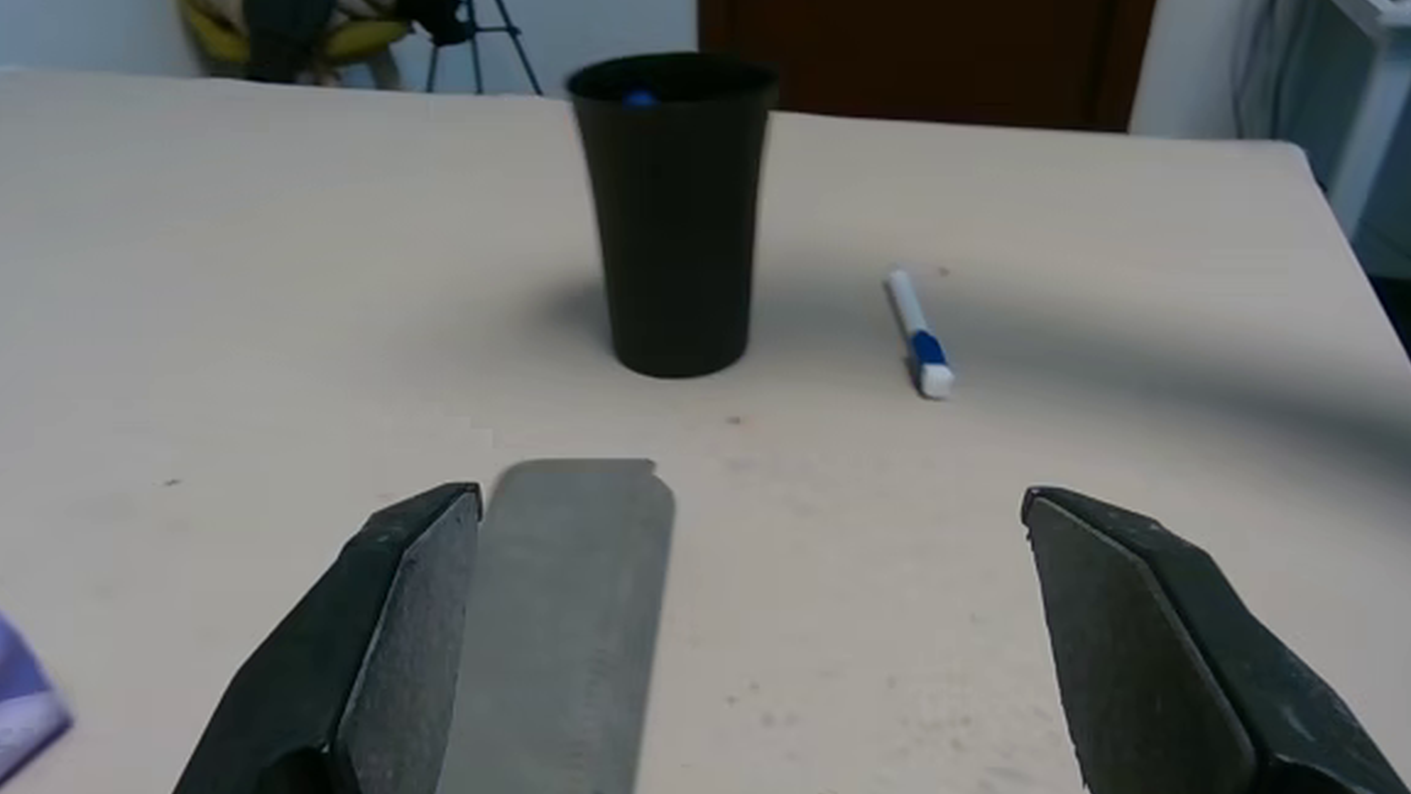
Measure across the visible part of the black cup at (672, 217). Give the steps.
True span ≈ 13.2 cm
Opposite edges: (672, 55), (672, 376)
Span in the image = 376 − 55 = 321 px
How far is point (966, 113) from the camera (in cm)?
206.7
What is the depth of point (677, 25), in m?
2.23
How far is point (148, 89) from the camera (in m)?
0.91
